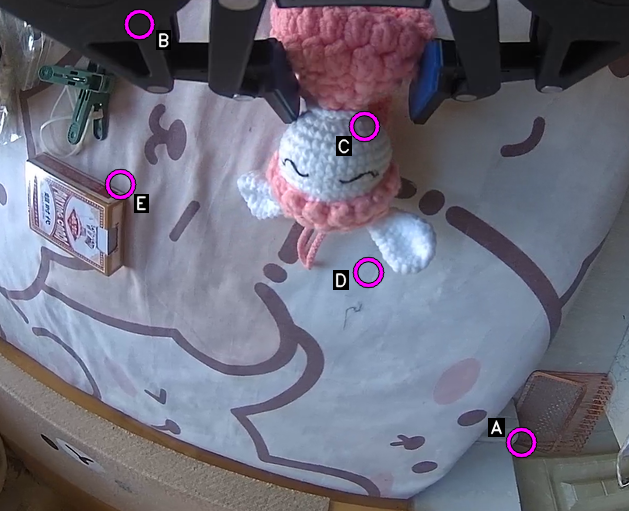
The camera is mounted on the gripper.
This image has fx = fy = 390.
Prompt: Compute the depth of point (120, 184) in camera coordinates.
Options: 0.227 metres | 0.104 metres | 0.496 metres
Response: 0.227 metres

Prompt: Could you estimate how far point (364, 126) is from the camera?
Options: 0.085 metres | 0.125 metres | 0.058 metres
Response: 0.125 metres

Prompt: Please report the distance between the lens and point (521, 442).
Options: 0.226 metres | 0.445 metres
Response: 0.445 metres

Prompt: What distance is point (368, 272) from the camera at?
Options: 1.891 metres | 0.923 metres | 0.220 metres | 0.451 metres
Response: 0.220 metres

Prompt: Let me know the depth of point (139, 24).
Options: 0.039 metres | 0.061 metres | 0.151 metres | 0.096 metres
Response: 0.061 metres

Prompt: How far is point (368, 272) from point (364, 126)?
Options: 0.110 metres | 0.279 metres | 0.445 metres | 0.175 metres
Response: 0.110 metres

